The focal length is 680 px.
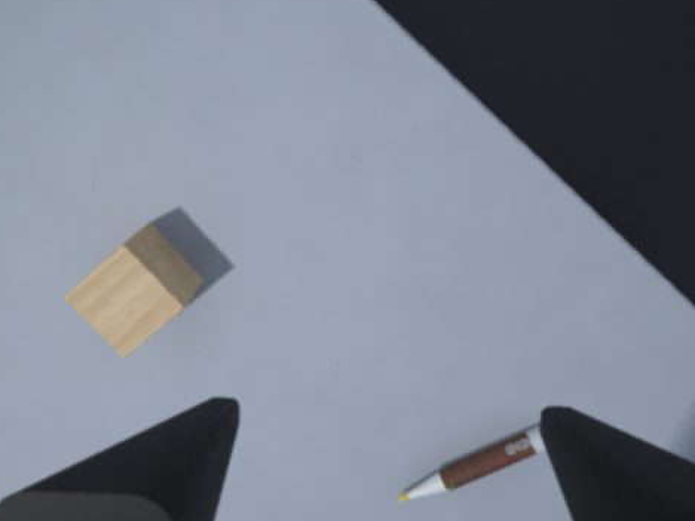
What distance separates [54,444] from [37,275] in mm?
124

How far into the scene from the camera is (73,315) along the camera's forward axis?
446 millimetres

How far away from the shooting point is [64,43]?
39.5 cm

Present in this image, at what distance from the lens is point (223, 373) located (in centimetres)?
45.7

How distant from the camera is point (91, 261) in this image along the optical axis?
435 mm

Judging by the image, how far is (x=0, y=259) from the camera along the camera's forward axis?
0.435 metres

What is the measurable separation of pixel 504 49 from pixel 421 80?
0.934 meters

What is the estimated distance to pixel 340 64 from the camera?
0.396 metres

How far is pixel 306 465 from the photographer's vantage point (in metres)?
0.477

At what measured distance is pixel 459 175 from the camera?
1.359ft

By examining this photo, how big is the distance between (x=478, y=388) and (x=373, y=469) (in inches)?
3.70

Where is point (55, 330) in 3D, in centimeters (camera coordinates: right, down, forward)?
(-19.3, 4.6, 44.9)

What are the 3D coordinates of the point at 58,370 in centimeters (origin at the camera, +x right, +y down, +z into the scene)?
(-19.4, 7.4, 45.8)

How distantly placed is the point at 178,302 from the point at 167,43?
151 millimetres
